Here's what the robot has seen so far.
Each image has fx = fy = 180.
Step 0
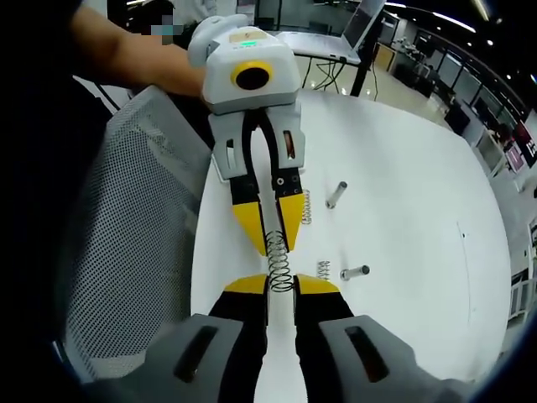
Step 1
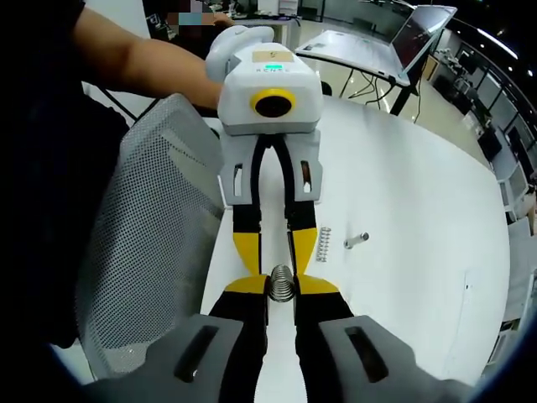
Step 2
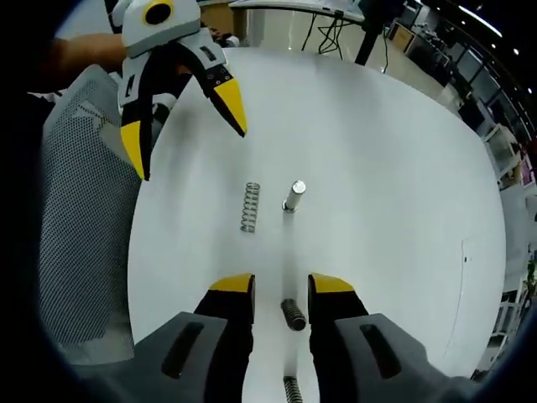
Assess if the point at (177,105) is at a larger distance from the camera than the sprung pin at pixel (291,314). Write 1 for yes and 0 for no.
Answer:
1
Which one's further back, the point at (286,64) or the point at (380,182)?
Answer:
Between the point at (286,64) and the point at (380,182), the greater distance from the camera belongs to the point at (286,64).
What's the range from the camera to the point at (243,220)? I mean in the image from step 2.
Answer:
The point at (243,220) is at a depth of 190 millimetres.
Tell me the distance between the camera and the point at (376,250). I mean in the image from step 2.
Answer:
The point at (376,250) has a depth from the camera of 187 millimetres.
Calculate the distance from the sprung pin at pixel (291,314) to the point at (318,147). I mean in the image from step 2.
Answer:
The Euclidean distance from the sprung pin at pixel (291,314) to the point at (318,147) measures 200 millimetres.
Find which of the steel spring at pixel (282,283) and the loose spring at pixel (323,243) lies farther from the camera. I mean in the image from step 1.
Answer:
Looking at the steel spring at pixel (282,283) and the loose spring at pixel (323,243), the one further back is the loose spring.
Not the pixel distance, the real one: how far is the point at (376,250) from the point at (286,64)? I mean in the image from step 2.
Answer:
The vector from the point at (376,250) to the point at (286,64) has a length of 382 millimetres.
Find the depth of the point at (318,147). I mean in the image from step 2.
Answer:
The camera sees the point at (318,147) at a depth of 228 millimetres.
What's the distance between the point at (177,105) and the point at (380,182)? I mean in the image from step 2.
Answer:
A string stretched from the point at (177,105) to the point at (380,182) would measure 351 millimetres.
